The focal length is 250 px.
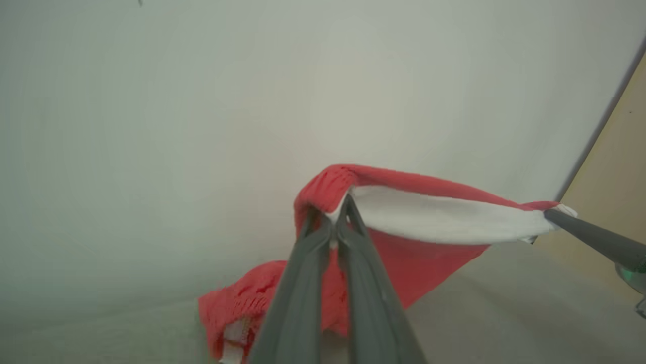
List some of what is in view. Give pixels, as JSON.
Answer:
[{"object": "garment", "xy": [418, 262]}]

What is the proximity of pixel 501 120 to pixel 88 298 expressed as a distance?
853 millimetres

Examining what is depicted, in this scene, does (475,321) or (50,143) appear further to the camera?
(475,321)

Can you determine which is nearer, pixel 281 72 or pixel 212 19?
pixel 212 19

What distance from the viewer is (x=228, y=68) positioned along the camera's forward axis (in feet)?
0.949

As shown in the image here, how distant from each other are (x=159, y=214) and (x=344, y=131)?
0.938 ft

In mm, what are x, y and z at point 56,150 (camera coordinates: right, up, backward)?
(-277, 25, -246)

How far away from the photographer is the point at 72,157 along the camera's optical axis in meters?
0.255

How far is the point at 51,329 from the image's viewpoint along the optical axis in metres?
0.172

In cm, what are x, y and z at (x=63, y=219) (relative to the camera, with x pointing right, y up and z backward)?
(-29.7, -5.2, -27.1)

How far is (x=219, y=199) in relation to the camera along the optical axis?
348 mm

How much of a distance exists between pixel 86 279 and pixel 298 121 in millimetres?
350

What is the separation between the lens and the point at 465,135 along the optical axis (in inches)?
21.54

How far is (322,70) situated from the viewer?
34.1 cm

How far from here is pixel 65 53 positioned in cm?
22.1

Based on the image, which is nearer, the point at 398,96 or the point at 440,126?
the point at 398,96

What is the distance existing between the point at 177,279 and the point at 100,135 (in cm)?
22.8

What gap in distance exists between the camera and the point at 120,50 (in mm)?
239
